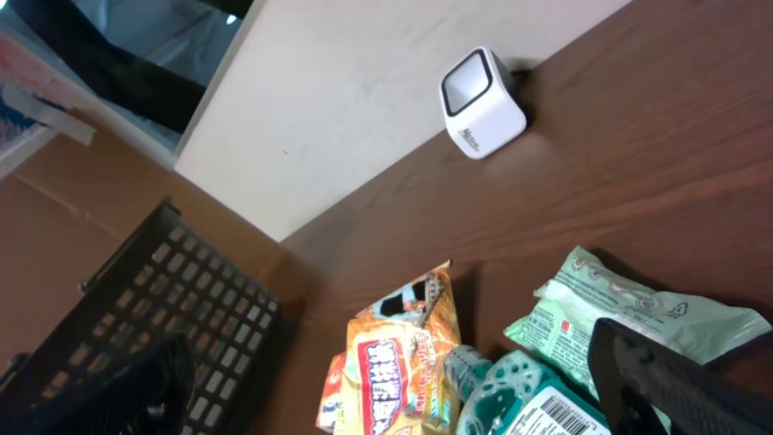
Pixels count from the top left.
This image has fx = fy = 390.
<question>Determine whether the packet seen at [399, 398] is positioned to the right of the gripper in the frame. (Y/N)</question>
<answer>Y</answer>
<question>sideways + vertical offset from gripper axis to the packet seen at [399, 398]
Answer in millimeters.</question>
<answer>right: 12 millimeters / down: 187 millimeters</answer>
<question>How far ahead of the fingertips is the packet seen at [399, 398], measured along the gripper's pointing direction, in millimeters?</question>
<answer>149 millimeters</answer>
